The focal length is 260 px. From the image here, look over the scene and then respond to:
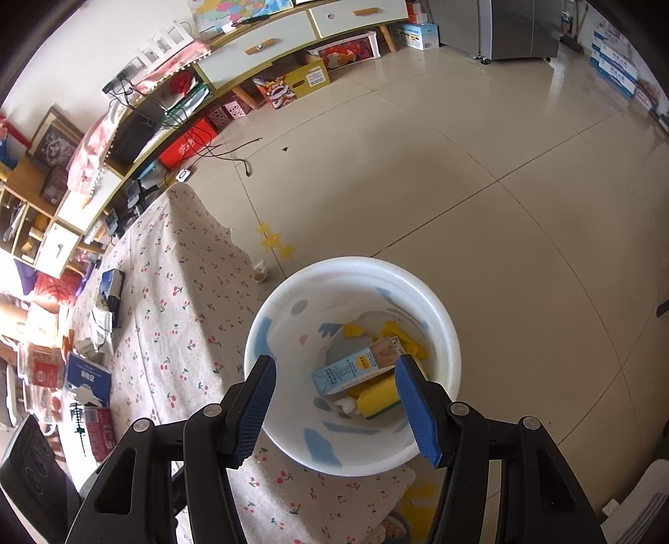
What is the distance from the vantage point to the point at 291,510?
0.543 feet

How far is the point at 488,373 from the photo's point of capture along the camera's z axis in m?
0.428

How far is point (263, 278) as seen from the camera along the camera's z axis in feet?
1.945

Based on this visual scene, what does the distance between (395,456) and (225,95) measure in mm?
1287

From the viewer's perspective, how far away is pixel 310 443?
0.213 metres

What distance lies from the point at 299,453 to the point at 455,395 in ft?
0.450

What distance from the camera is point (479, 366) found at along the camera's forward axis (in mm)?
438

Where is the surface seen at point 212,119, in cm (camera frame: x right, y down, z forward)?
(-56.0, -79.6, 86.8)

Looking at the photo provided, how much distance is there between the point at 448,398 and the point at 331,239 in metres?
0.544

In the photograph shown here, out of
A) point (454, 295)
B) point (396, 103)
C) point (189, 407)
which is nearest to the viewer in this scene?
point (189, 407)

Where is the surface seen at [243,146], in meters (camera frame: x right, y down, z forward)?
(-0.356, -0.571, 0.826)

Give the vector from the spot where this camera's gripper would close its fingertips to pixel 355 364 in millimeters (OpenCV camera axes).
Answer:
(23, 50, 186)

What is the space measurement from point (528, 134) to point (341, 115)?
2.120ft

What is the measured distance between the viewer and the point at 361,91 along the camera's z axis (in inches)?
30.11

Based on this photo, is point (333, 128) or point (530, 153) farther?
point (333, 128)

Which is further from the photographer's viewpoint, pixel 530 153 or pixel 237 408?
pixel 530 153

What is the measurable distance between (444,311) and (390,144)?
64.3cm

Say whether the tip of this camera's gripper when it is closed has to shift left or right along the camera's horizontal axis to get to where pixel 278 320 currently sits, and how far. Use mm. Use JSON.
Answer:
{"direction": "left", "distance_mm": 58}

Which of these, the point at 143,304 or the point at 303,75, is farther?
the point at 303,75

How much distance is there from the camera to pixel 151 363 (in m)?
0.243

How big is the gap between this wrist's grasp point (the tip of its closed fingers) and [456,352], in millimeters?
101

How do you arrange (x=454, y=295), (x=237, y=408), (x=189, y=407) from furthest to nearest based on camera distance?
1. (x=454, y=295)
2. (x=189, y=407)
3. (x=237, y=408)

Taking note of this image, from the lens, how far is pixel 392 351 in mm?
300

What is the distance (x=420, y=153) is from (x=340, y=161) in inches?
8.96

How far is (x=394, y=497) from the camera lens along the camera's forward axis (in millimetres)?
248

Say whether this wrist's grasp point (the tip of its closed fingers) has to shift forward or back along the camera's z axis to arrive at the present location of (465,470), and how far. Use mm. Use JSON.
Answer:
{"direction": "back", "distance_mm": 80}

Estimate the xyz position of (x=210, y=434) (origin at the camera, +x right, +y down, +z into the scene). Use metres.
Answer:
(-0.038, 0.042, 0.063)
